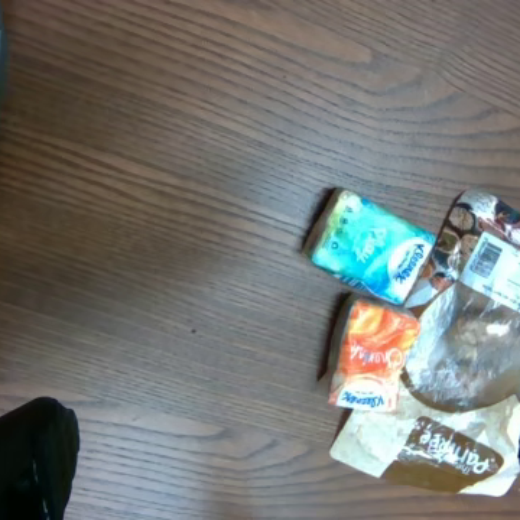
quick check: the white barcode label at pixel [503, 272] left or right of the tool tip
right
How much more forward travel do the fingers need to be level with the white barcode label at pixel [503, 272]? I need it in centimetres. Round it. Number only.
22
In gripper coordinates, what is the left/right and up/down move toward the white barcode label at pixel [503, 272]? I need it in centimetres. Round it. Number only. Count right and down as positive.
14, 8
